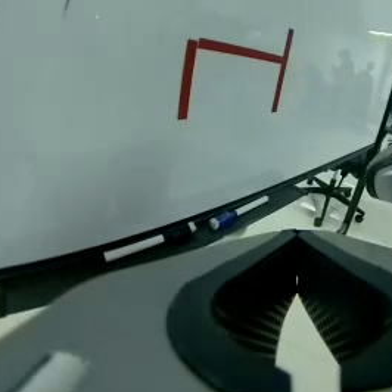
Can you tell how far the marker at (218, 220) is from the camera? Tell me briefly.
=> Close to 12.6 inches.
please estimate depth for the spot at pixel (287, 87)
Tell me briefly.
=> I'd estimate 10.9 inches.
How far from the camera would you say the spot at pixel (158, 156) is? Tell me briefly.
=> 9.7 inches, roughly.
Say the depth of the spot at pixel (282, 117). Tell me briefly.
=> I'd say 12.0 inches.
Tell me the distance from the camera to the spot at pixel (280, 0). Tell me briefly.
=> I'd say 7.4 inches.
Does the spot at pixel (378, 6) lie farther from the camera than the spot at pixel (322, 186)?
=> no
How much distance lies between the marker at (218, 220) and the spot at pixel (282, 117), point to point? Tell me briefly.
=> Around 7.0 inches.
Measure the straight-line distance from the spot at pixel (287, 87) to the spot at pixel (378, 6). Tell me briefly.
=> Straight line: 14.0 inches.
